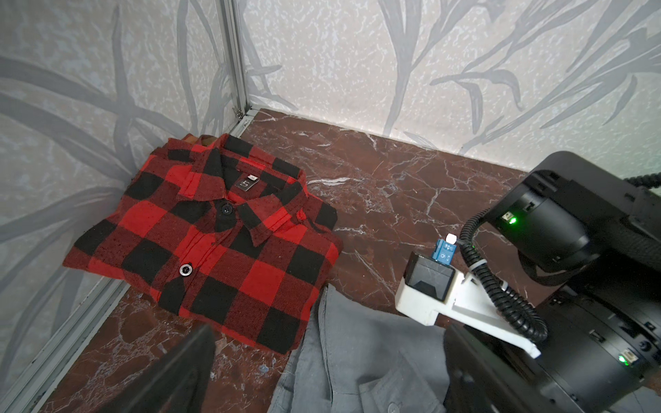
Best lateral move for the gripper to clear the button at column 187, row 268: right.
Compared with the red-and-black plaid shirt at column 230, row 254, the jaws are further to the right in the image.
